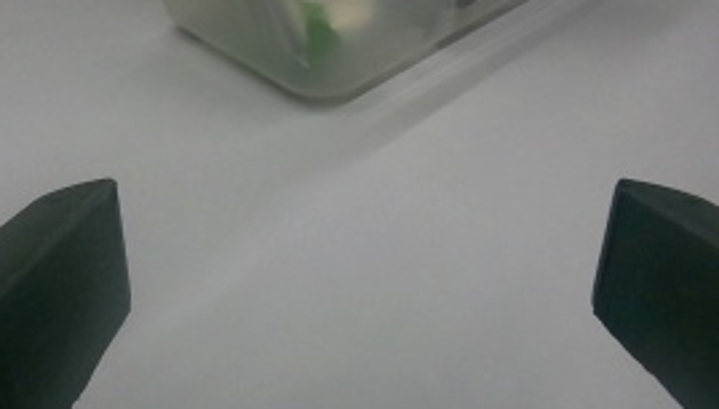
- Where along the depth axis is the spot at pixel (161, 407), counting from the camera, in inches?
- 5.9 inches.
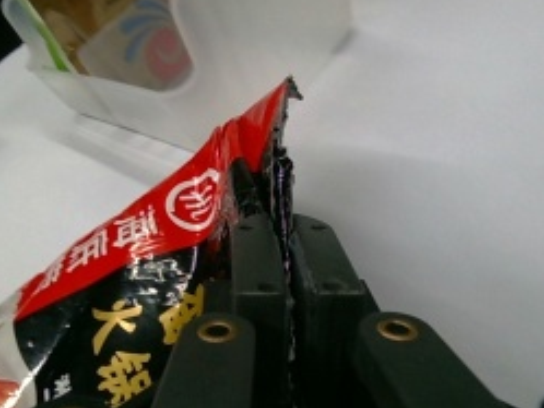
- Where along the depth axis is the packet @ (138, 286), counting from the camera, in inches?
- 4.9 inches.
